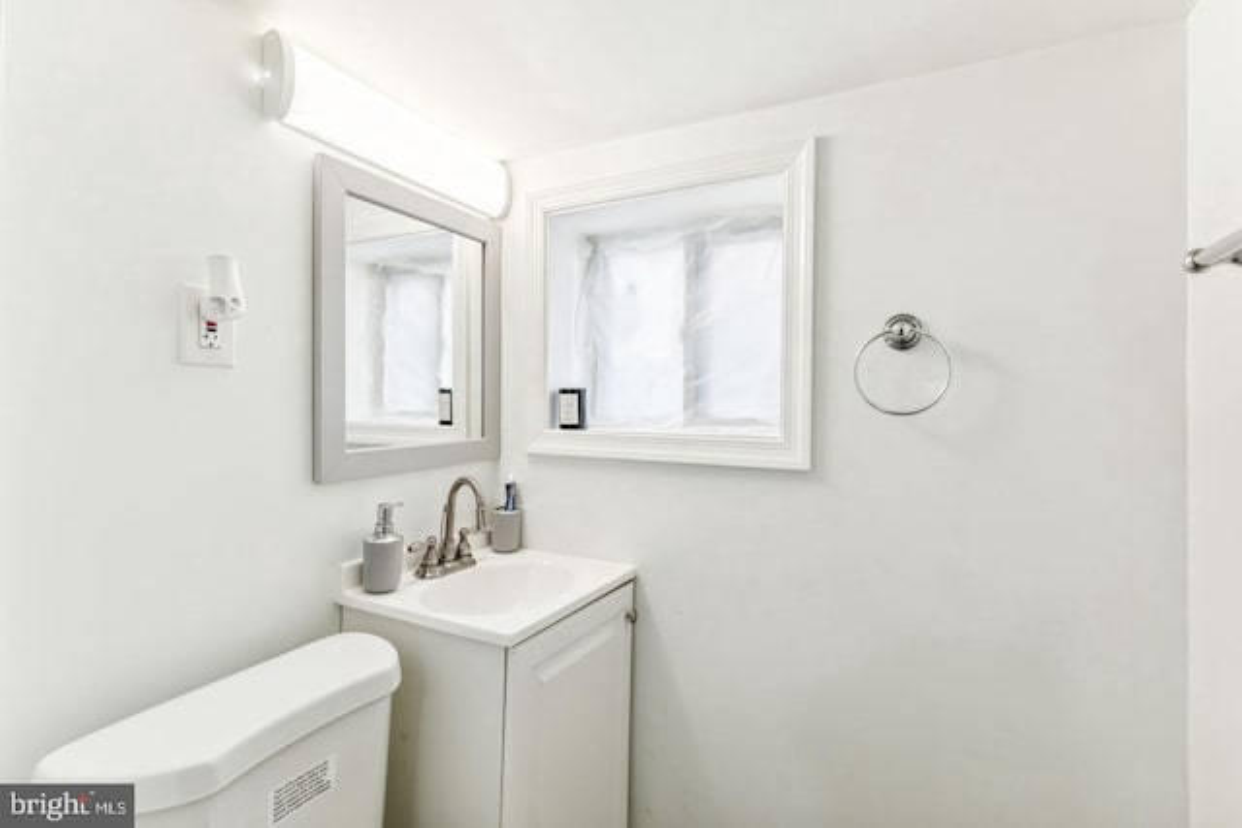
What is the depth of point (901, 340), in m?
1.335
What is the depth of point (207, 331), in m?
1.090
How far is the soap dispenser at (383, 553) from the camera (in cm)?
138.6
